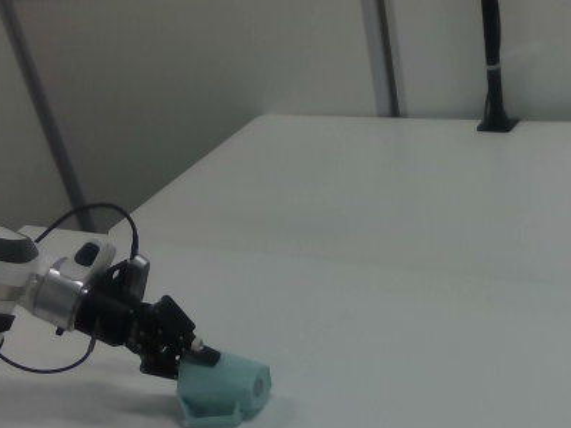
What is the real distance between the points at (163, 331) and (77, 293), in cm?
11.7
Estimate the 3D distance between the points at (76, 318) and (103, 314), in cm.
4.3
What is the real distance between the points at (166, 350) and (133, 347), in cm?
4.3
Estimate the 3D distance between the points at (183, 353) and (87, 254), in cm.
17.6
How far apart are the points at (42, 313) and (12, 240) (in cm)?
11.2
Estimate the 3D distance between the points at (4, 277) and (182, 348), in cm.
23.0
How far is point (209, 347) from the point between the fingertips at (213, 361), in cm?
2.2
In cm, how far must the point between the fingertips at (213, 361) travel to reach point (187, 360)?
3.3
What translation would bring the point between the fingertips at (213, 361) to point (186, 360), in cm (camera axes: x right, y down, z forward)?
-3.5, -0.2, -0.4
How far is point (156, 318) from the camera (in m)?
1.124
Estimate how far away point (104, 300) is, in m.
1.111
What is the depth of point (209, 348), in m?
1.133
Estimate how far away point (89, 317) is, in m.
1.109
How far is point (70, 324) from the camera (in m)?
1.122
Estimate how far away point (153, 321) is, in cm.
111.7
